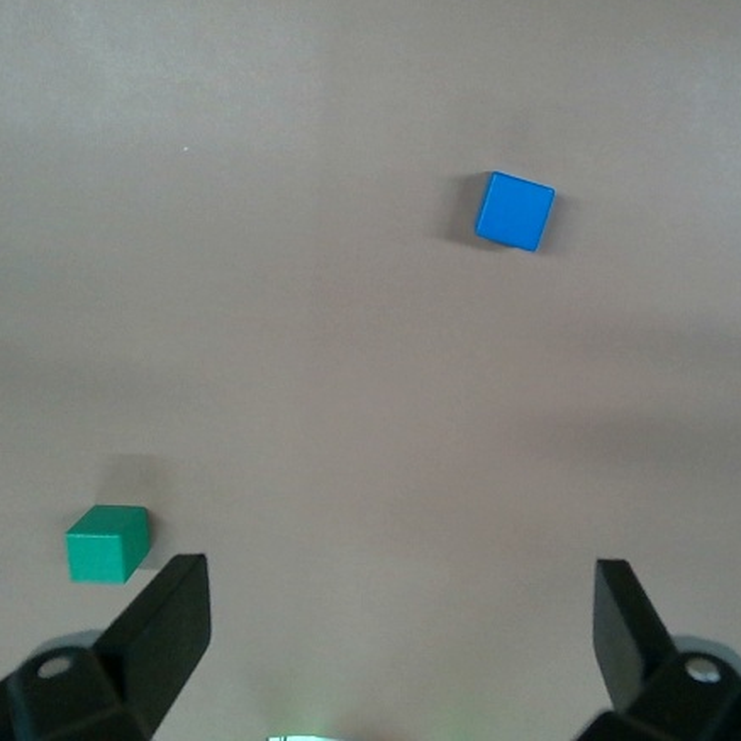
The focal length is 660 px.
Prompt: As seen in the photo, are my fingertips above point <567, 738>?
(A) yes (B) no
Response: A

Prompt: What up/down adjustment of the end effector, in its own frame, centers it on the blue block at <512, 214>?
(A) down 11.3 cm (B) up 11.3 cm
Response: B

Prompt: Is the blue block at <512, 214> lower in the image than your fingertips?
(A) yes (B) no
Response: B

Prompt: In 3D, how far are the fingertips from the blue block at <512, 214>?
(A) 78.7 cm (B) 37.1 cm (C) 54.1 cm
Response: B

